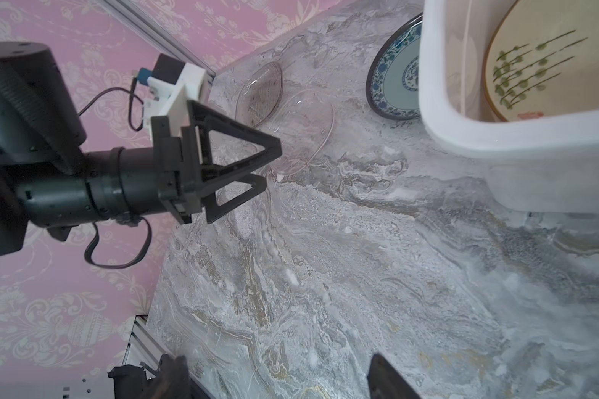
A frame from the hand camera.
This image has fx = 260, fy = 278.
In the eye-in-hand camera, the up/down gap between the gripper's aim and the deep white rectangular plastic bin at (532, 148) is 6.4 centimeters up.
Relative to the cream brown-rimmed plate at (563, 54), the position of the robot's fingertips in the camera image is lower.
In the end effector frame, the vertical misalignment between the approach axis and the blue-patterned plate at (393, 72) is 10.3 centimeters up.
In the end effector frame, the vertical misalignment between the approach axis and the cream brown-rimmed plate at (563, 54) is 10.8 centimeters up.
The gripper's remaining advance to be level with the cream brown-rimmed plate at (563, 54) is 17.9 centimeters.
